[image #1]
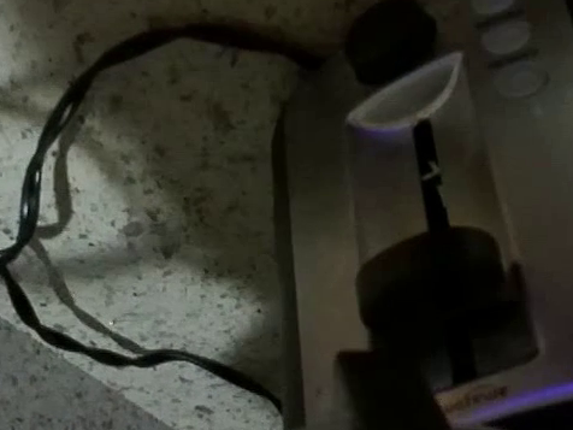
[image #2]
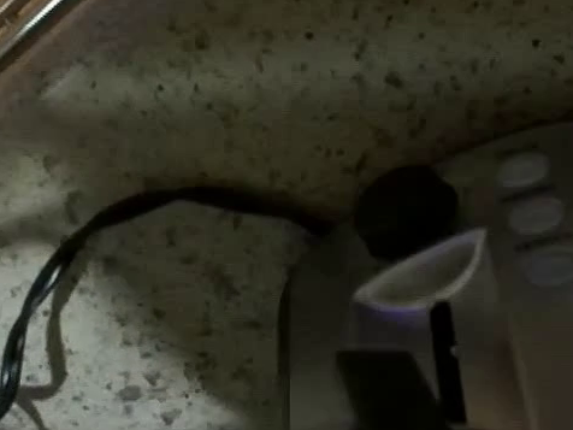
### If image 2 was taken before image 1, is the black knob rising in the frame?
Yes.

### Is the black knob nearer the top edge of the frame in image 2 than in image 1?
No.

